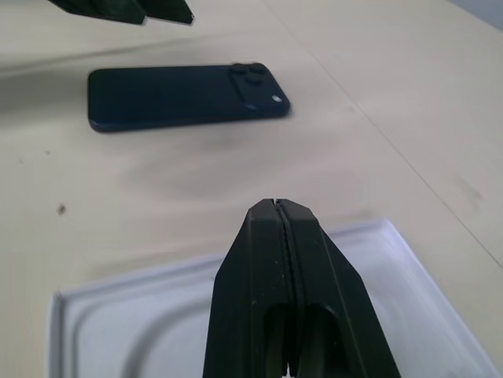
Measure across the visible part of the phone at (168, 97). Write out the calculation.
True span ≈ 15.7 cm
Endpoints: (88, 101), (284, 93)
Span in the image = sqrt((284 - 88)^2 + (101 - 93)^2) = 196 px
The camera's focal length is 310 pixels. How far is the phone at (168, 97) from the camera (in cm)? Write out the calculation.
Distance = focal length * true span / span in the image = 310 * 15.7 / 196 = 24.8 cm
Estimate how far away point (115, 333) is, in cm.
14.5
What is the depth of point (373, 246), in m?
0.19
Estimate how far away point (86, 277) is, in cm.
16.0
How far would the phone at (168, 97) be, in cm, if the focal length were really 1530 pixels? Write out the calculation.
Distance = focal length * true span / span in the image = 1530 * 15.7 / 196 = 122.6 cm
